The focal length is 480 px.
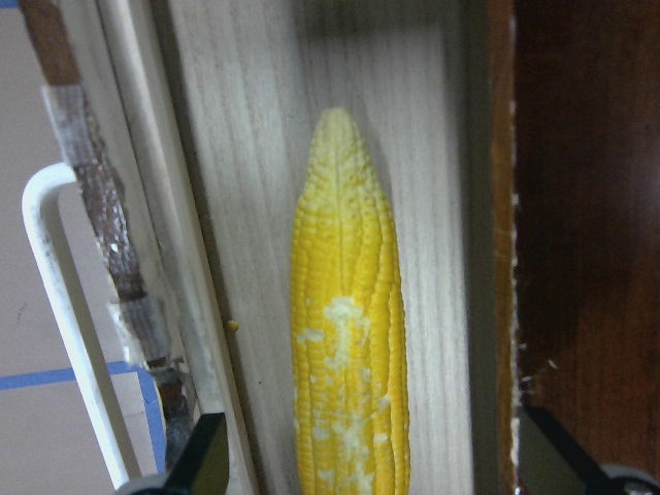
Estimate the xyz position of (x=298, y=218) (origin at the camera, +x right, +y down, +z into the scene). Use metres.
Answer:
(-0.013, -0.012, 0.178)

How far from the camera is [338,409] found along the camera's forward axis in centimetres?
18.6

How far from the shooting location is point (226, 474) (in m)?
0.144

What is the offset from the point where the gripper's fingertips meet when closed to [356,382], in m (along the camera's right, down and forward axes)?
(-0.003, -0.007, 0.023)

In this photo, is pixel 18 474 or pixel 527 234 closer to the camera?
pixel 527 234

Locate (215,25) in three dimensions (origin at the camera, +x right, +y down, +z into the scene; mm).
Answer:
(-46, -87, 186)

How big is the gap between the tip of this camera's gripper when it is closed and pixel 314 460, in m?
0.048

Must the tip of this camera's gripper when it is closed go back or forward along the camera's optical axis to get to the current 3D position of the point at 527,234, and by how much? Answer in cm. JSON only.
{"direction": "back", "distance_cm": 2.7}

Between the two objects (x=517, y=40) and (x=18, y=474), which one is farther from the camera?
(x=18, y=474)

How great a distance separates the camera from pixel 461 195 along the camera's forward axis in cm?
21.5

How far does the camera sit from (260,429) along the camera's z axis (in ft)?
0.790

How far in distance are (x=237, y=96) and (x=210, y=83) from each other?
11 mm

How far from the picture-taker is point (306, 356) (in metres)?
0.183

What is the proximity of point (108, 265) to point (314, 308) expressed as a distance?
72 millimetres

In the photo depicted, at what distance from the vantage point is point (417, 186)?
212 millimetres

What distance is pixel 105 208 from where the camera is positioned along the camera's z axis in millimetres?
134

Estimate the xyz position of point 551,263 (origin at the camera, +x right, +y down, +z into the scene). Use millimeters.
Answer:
(63, 4, 138)

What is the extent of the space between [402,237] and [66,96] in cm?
14.3

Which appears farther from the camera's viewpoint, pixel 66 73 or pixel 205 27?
pixel 205 27

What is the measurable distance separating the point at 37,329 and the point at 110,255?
239 millimetres

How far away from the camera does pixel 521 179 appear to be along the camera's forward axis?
12.9 cm

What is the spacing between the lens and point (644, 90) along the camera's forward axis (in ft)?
0.420

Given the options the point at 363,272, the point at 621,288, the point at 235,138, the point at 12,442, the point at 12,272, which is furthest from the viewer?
the point at 12,442

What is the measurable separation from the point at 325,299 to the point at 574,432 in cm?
9.4

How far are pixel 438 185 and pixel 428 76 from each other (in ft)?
0.151

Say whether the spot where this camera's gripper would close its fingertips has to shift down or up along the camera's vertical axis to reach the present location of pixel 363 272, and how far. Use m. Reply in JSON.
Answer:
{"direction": "up", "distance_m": 0.049}

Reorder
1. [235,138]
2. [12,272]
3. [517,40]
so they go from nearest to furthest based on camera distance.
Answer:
[517,40] → [235,138] → [12,272]
